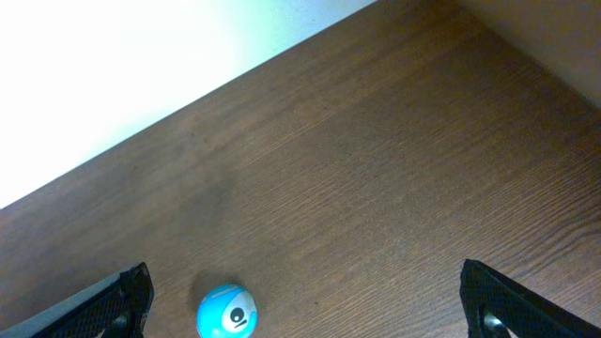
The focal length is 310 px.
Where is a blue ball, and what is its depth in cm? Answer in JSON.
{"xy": [228, 315], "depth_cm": 28.1}
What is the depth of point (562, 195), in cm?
32.5
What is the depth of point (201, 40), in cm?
39.9
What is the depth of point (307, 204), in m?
0.371
